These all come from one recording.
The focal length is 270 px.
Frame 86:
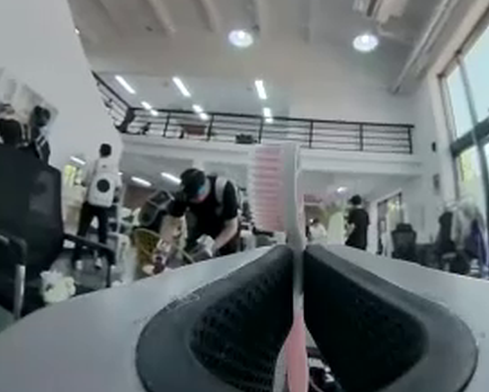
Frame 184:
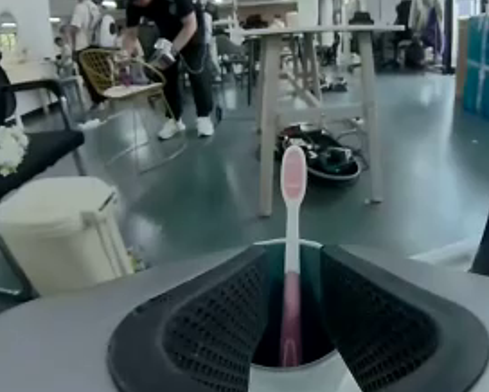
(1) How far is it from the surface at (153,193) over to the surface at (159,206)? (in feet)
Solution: about 0.4 ft
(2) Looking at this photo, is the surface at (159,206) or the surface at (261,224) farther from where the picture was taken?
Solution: the surface at (159,206)
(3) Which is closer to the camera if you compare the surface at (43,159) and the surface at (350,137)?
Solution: the surface at (43,159)
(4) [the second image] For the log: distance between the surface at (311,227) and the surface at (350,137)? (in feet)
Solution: about 3.2 ft
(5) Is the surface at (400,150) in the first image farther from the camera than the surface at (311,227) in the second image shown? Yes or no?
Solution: yes
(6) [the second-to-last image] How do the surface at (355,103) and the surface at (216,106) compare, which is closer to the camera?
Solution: the surface at (355,103)
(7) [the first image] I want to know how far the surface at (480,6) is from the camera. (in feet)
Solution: about 8.3 ft
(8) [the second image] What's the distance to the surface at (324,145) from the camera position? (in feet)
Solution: about 4.9 ft
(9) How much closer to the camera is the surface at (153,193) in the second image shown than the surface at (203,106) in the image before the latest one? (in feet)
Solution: 19.5 ft
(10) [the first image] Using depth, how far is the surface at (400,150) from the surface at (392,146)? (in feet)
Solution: about 0.6 ft
